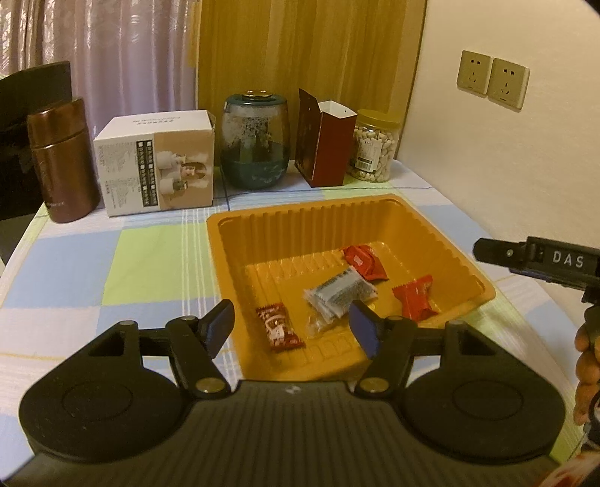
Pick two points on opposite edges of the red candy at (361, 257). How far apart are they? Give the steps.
Actual size ≈ 5.3 cm
Endpoints: (352, 245), (377, 279)
Size in the image = √((377 - 352)² + (279 - 245)²) = 42 px
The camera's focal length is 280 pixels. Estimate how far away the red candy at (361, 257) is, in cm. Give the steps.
Distance from the camera = focal length × actual size / size in the image = 280 × 5.3 / 42 = 35.3 cm
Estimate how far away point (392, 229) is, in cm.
38.9
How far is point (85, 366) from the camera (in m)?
0.055
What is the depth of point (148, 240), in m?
0.357
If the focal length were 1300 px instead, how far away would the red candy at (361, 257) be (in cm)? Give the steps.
Distance from the camera = focal length × actual size / size in the image = 1300 × 5.3 / 42 = 164.0 cm
